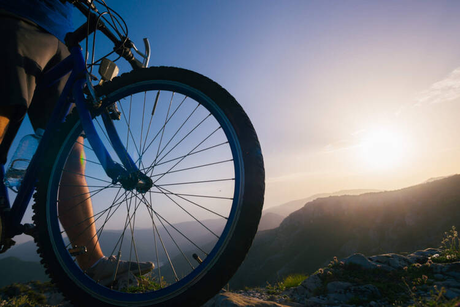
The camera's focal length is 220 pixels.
Estimate the distance between the camera and the water bottle. Measure in mm.
Answer: 712
Estimate the distance between the camera and the handlebar grip. Measure in mm.
Answer: 715
Estimate the distance between the camera and the front fork. Measure in mm.
Answer: 588
Estimate the distance between the camera and the brake lever. Measure in mm.
Answer: 714
Estimate the distance between the camera and point column 9, row 175. Measure in mm.
Answer: 694
Estimate the distance between the camera and point column 51, row 224. Measure in mm.
Answer: 595
Distance of point column 124, row 172 from the lens? Measure in mm.
Answer: 583
